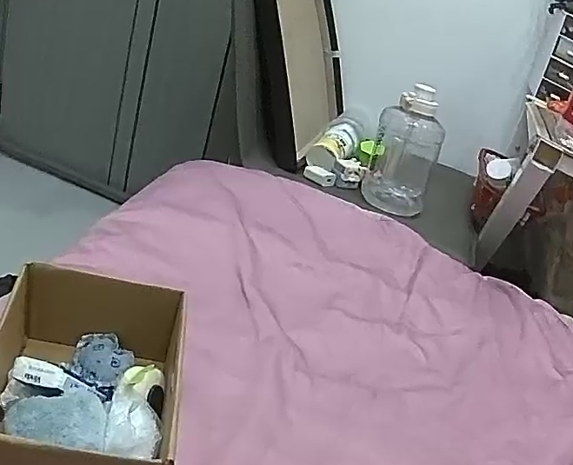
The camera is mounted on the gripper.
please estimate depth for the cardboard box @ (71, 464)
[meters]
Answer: 0.42 metres
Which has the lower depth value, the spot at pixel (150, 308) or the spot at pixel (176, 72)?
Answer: the spot at pixel (150, 308)
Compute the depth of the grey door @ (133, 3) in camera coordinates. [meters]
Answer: 1.55 metres
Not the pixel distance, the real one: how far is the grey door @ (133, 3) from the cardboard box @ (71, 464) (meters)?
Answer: 1.38 metres
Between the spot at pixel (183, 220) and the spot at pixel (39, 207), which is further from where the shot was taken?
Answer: the spot at pixel (39, 207)
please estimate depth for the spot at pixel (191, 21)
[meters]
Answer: 1.52 metres
